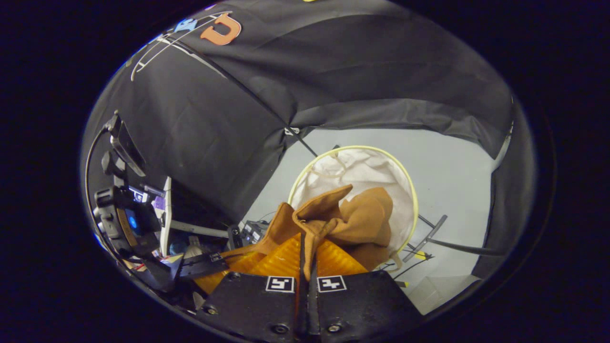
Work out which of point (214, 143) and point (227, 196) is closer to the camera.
It looks like point (214, 143) is nearer.

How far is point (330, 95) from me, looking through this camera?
The depth is 73.1 cm.

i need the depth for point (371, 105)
It's about 69.8 cm away.

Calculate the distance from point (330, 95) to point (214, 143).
About 88.1 cm apart.

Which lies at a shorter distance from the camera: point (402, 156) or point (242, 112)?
The closer one is point (402, 156).

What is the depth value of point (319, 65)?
54.4 cm or so.

